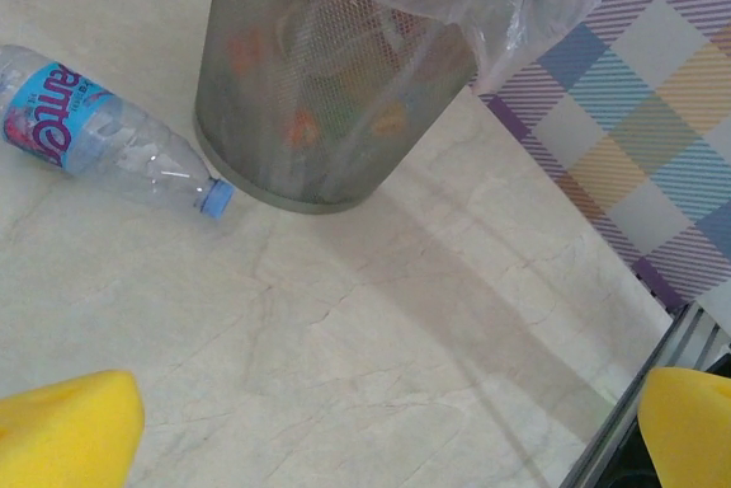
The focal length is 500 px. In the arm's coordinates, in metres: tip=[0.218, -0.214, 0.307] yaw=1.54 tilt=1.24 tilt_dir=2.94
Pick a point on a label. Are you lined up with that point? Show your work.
Label: at (53, 104)
Going straight down, the gripper lands: below the picture
Offset right in the picture ≈ -0.162 m
Offset up in the picture ≈ 0.258 m
Picture right, in the arm's axes = (cos(yaw), sin(yaw)) = (cos(1.54), sin(1.54)) = (0.031, 1.000)
Picture up, in the arm's axes = (-sin(yaw), cos(yaw)) = (-1.000, 0.031)
Move = offset right * picture right + offset up * picture up = -0.162 * (0.031, 1.000) + 0.258 * (-1.000, 0.031) = (-0.263, -0.154) m
New position = tip + move = (0.218, -0.214) + (-0.263, -0.154) = (-0.045, -0.368) m
Length of the move = sqrt((-0.263)^2 + (-0.154)^2) = 0.305 m
Lined up (within 0.02 m)? 0.305 >= 0.02, so no
